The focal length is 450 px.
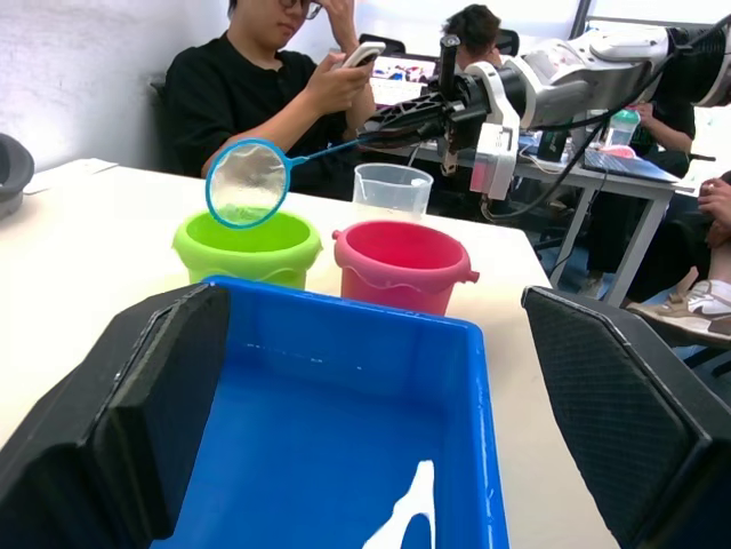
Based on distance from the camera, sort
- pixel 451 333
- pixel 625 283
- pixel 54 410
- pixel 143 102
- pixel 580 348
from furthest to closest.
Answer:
pixel 625 283
pixel 143 102
pixel 451 333
pixel 580 348
pixel 54 410

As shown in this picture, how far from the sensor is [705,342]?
985 mm

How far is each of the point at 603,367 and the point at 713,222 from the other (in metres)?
1.319

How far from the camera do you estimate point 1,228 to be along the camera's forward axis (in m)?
0.492

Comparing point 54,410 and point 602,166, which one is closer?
point 54,410

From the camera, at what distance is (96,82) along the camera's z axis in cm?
74.1

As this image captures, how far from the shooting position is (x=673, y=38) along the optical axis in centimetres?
32.9

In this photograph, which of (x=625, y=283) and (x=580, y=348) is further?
(x=625, y=283)

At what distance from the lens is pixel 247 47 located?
2.931 ft

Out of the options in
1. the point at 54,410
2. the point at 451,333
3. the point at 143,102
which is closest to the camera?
the point at 54,410

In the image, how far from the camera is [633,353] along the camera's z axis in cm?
6.3

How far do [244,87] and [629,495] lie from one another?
97.0cm

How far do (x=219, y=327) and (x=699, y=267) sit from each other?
1363 mm

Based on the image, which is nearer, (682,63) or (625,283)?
(682,63)

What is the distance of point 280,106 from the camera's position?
36.89 inches

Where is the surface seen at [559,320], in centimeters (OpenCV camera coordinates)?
(3.4, 0.9, 8.0)

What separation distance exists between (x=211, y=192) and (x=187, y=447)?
28.0 cm

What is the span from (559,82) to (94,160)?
0.716m

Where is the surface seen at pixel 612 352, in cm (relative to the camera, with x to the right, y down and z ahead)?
(3.6, 1.2, 6.5)

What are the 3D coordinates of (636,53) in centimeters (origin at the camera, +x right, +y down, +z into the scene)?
(19.9, -16.2, 32.7)

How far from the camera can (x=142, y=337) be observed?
0.205 ft

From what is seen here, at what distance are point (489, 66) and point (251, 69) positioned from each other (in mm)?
705

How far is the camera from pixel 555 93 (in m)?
0.331
